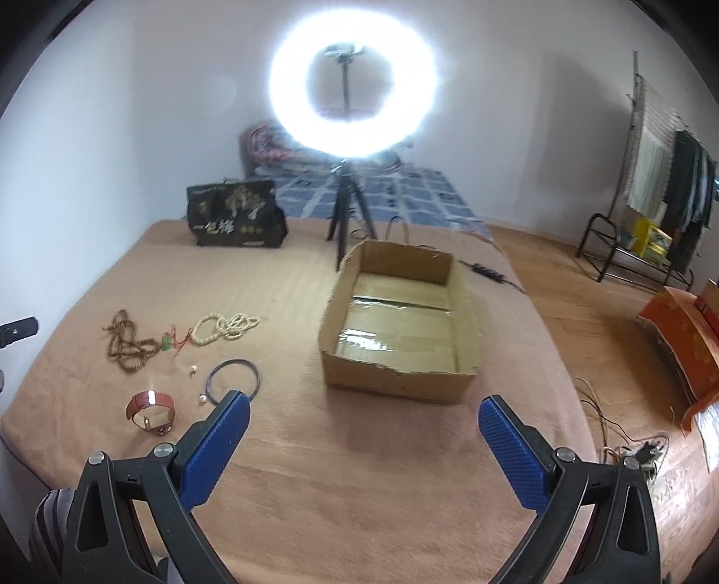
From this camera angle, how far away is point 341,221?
485mm

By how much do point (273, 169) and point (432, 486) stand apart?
1.320 m

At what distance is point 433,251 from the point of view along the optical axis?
1.463ft

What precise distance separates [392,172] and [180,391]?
1.200 meters

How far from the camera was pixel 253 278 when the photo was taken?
467 mm

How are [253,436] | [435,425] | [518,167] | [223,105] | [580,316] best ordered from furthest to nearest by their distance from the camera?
1. [518,167]
2. [580,316]
3. [223,105]
4. [435,425]
5. [253,436]

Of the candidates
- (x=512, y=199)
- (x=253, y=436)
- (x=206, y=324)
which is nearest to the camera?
(x=253, y=436)

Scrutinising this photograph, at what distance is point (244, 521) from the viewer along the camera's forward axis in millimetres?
181

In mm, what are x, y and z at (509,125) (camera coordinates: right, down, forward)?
(933, -1179, 1259)

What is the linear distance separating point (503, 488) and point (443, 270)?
1.158 ft

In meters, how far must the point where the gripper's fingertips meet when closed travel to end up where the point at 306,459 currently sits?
0.163

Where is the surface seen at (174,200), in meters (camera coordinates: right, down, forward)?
(-0.623, -0.374, 0.708)

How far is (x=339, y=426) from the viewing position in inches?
10.62

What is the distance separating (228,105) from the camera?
825 mm

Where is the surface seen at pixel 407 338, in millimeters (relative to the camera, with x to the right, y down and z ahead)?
(61, 35, 366)

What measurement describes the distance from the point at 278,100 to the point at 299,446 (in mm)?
526

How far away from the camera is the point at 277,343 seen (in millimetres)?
353

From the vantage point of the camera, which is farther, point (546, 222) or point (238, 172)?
point (546, 222)

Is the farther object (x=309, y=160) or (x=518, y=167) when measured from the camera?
(x=518, y=167)

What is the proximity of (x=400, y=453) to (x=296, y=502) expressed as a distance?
0.113 meters

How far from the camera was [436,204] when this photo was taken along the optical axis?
0.921 meters

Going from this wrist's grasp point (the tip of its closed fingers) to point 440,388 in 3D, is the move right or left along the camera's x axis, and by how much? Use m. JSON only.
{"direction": "right", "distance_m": 0.079}

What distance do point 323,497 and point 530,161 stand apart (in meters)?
2.017

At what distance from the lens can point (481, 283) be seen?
50.1cm

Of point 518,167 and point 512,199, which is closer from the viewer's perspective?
point 518,167

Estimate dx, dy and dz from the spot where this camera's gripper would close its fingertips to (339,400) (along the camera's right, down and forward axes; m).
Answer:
(-0.026, 0.060, 0.165)

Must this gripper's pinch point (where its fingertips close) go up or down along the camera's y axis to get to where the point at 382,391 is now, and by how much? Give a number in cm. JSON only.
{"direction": "down", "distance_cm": 4.9}
